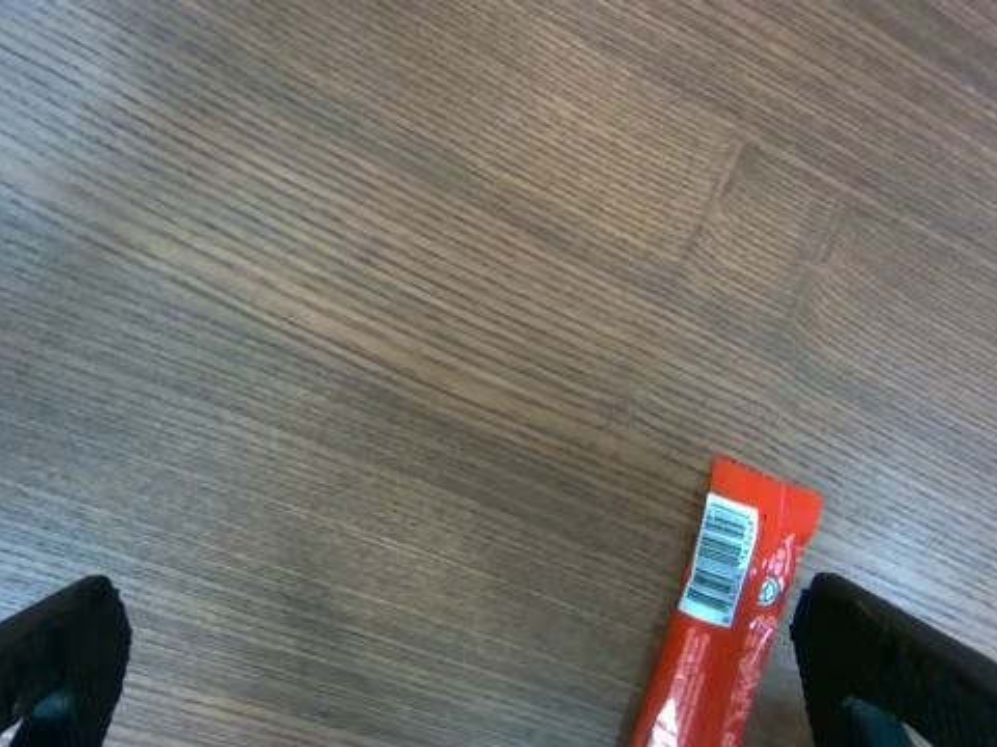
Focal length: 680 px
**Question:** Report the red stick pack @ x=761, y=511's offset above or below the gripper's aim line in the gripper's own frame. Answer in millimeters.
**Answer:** down by 42 mm

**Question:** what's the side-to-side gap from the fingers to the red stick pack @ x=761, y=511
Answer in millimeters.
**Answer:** right by 81 mm

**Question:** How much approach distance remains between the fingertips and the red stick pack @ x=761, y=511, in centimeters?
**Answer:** 7.8 cm

